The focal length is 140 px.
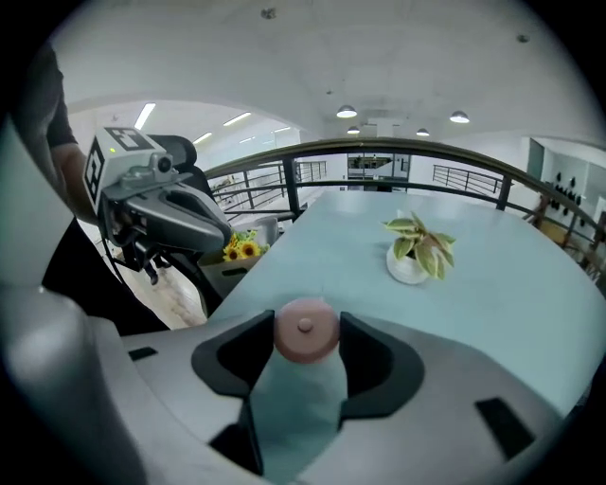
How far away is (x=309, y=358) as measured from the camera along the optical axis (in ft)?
0.257

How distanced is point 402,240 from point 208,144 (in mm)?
7033

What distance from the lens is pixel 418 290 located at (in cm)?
14.9

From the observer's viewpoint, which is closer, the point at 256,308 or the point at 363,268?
the point at 256,308

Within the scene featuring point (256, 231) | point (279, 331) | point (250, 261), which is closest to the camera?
point (279, 331)

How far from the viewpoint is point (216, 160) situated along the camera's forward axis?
4821 millimetres

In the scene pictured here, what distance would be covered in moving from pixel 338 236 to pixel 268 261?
0.479 ft

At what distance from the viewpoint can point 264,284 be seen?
0.625 ft

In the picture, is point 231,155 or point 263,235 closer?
point 263,235

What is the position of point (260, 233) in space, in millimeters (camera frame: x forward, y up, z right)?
(665, 45, -219)

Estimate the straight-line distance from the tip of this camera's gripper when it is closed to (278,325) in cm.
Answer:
2.1

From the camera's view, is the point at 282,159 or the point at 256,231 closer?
the point at 256,231

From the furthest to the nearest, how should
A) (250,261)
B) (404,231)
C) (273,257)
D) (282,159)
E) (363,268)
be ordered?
(282,159) > (250,261) > (273,257) > (363,268) > (404,231)

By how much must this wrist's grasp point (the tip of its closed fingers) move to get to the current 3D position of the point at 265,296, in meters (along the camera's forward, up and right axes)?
(0.067, -0.016, -0.046)

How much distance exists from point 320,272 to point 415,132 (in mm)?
7215

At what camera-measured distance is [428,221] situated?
0.314m

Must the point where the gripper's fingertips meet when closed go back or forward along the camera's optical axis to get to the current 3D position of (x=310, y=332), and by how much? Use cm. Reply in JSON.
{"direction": "back", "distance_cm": 2.0}

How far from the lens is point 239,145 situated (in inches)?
180.65

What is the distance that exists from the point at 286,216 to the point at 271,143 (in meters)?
5.309

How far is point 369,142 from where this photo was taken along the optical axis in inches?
23.31

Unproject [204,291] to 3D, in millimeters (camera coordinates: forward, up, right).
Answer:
(403, -162, -341)

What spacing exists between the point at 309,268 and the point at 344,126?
6575 millimetres

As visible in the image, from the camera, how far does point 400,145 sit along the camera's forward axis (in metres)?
0.545

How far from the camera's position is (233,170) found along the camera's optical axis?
3.198 feet

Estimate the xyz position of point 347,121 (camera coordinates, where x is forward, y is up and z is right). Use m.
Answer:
(4.391, 4.646, 1.589)

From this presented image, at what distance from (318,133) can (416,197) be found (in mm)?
6170

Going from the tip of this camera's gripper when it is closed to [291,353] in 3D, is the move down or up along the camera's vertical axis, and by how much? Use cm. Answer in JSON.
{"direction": "down", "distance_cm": 2.0}
